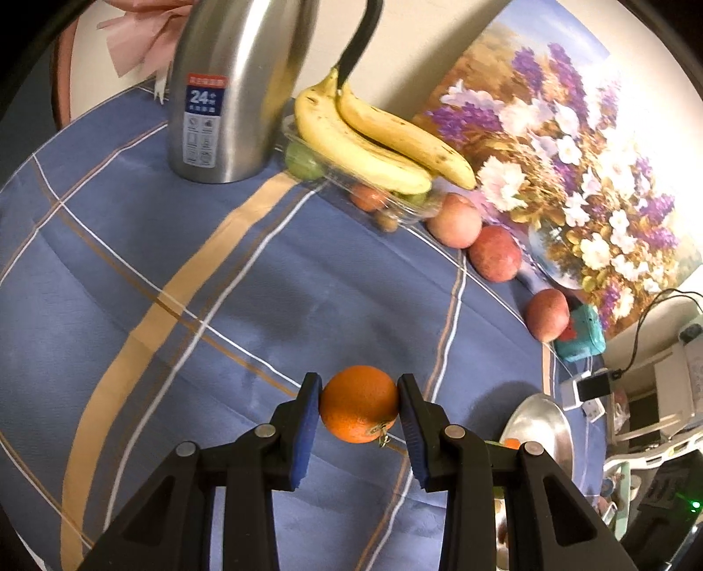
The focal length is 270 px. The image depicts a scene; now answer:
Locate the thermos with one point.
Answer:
(229, 88)

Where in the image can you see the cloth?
(220,308)

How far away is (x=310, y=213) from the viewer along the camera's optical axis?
0.25m

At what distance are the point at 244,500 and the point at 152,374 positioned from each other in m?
0.15

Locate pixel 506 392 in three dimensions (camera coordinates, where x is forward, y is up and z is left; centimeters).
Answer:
(27.4, -9.9, -17.9)

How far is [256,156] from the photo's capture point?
0.23 metres

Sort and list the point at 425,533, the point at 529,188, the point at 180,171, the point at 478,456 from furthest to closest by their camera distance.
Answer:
the point at 529,188 → the point at 180,171 → the point at 425,533 → the point at 478,456

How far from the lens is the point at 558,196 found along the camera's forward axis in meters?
0.28

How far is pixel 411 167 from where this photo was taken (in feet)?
0.82

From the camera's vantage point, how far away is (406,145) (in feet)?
0.79

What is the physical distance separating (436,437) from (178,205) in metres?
0.26

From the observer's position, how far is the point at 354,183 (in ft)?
0.86

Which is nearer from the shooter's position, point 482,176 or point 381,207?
point 381,207

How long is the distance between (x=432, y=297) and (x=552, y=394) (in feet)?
0.87

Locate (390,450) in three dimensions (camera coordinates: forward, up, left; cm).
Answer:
(19.4, -11.4, -2.8)

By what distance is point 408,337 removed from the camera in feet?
0.80

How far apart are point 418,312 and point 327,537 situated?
0.714 ft

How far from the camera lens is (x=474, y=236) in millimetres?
305

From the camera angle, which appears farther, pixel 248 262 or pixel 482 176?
pixel 482 176
